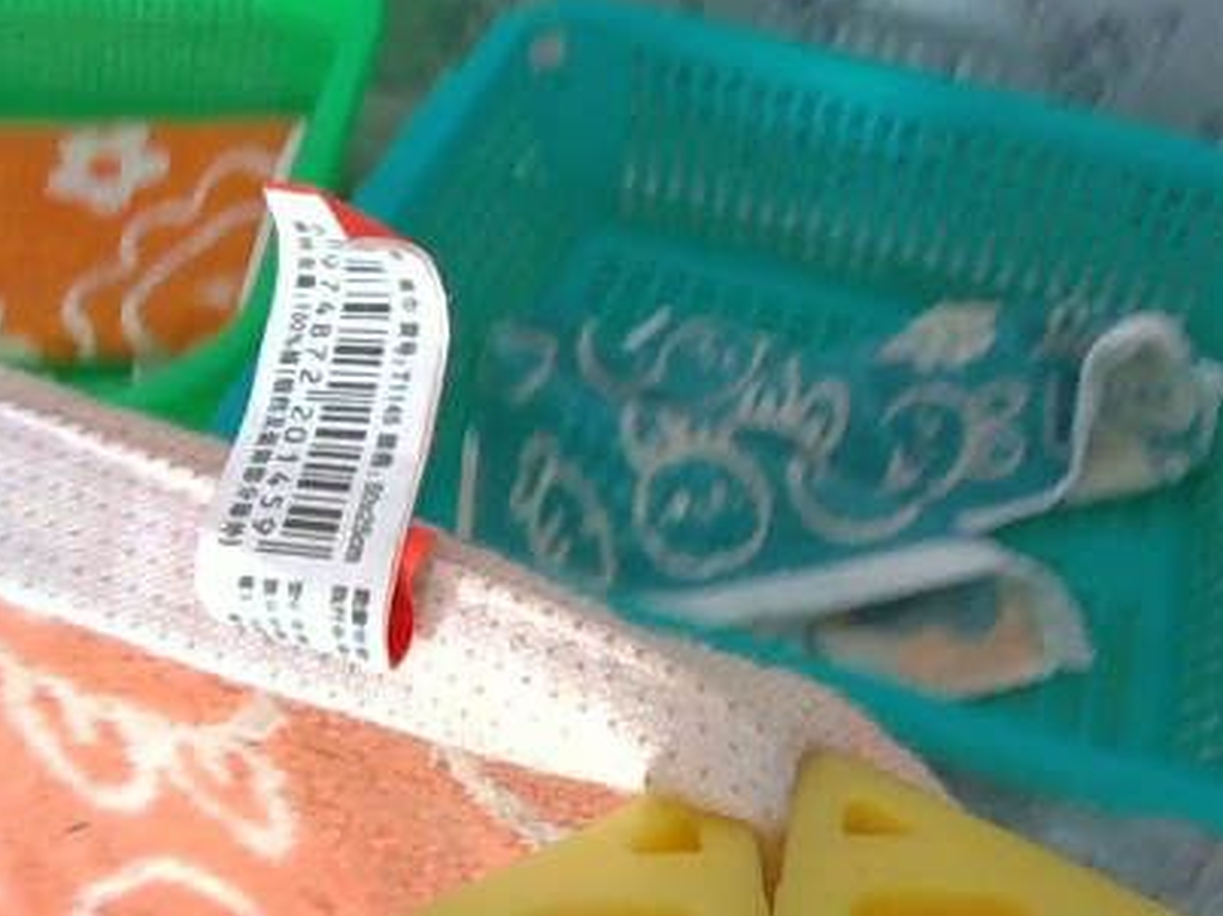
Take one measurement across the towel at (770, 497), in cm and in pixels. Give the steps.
Real size ≈ 25.0 cm
Edges: (462, 497), (1109, 497)
Apparent size = 1109 − 462 = 647 px
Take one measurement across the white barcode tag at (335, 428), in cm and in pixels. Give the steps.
Real size ≈ 3.4 cm
Edges: (293, 642), (375, 229)
Apparent size = √((375 − 293)² + (642 − 229)²) = 421 px
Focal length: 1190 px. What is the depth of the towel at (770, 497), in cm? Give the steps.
Depth = focal length × real size ÷ apparent size = 1190 × 25.0 ÷ 647 = 46.0 cm
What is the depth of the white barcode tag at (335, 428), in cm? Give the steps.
Depth = focal length × real size ÷ apparent size = 1190 × 3.4 ÷ 421 = 9.6 cm
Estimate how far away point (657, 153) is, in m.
0.515
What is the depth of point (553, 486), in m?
0.443
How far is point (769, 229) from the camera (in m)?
0.524
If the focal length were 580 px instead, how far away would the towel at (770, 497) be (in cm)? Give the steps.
Depth = focal length × real size ÷ apparent size = 580 × 25.0 ÷ 647 = 22.4 cm
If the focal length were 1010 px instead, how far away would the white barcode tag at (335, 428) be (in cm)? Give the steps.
Depth = focal length × real size ÷ apparent size = 1010 × 3.4 ÷ 421 = 8.2 cm
